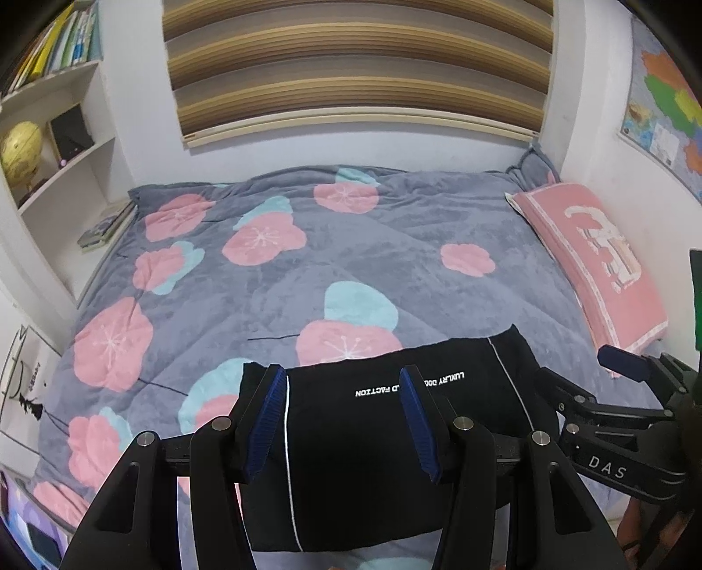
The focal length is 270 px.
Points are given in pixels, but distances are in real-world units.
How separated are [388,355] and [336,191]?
62.3cm

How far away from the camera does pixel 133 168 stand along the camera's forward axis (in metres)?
0.753

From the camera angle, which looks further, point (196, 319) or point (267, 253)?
point (267, 253)

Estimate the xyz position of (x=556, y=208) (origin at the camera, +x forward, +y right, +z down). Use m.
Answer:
(0.669, 0.706, -0.300)

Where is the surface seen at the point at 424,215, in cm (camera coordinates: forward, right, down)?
(78.8, 24.2, -25.3)

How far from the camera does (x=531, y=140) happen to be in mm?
779

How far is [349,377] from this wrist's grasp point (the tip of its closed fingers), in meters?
0.299

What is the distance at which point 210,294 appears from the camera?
1.966 feet

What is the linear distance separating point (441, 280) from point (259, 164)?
0.751 metres

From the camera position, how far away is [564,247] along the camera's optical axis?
0.623 m

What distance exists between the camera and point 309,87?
2.155 ft

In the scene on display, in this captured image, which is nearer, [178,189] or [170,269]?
[170,269]

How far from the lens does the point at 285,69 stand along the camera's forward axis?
598mm

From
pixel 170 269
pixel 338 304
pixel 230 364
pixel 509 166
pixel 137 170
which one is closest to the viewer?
pixel 230 364

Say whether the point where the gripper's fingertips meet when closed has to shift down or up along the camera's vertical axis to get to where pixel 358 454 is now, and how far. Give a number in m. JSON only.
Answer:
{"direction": "down", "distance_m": 0.184}

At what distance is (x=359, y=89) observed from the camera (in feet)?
2.213

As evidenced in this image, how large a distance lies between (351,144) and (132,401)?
1.006m

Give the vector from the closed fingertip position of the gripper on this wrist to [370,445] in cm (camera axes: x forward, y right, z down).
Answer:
(21.0, 3.6, 17.4)

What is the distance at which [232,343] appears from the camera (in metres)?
0.518

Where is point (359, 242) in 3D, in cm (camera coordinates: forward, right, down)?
(71.4, 3.6, -14.7)

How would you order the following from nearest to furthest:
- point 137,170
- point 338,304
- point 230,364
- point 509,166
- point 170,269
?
1. point 230,364
2. point 338,304
3. point 170,269
4. point 137,170
5. point 509,166

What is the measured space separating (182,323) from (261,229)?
1.171ft

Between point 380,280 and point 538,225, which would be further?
point 538,225

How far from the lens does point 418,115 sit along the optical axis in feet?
2.442

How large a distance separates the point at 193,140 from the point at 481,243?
100.7 centimetres

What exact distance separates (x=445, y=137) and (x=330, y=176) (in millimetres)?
458

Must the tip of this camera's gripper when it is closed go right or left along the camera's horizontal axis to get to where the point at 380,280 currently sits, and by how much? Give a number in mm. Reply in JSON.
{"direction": "right", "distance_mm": 80}
